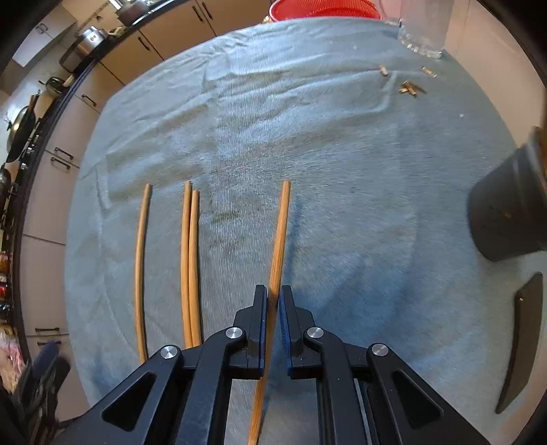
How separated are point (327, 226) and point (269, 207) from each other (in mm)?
46

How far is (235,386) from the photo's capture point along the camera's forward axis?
13.5cm

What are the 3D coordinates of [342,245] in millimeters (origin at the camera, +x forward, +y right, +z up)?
(140, 51, -6)

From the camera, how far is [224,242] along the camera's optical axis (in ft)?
0.52

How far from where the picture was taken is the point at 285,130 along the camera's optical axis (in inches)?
6.60

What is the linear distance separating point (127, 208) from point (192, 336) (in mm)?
156

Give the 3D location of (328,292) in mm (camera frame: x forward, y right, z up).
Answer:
(136, 41, -38)

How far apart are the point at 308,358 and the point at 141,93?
0.42 metres

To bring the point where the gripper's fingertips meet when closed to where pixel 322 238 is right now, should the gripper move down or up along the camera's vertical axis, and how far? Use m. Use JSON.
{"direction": "up", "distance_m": 0.036}

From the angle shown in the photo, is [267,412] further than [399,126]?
No

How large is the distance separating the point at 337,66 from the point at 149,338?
13.75 inches

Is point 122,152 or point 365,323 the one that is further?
point 122,152

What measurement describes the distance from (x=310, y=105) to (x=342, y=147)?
56mm

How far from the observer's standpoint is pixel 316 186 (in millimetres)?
152

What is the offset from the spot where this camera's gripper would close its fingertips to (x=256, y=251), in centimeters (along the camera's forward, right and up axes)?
(2.4, -1.0, 2.6)

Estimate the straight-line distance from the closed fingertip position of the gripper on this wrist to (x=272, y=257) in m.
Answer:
0.03

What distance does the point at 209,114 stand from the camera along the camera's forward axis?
19.3 centimetres

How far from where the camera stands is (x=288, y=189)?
14.9 cm

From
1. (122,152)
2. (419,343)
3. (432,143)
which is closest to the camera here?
(419,343)

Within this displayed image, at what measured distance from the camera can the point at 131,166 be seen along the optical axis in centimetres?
20.8

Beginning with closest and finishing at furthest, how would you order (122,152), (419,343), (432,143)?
(419,343) → (432,143) → (122,152)

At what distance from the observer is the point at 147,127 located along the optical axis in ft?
0.71

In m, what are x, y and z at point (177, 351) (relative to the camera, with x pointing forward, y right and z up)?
(0.063, -0.034, -0.042)

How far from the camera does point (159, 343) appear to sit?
156 mm

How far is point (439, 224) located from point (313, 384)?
15.6 cm

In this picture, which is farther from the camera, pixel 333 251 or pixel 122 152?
pixel 122 152

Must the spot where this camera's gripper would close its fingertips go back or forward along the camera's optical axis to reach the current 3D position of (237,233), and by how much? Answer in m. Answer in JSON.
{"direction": "forward", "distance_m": 0.029}
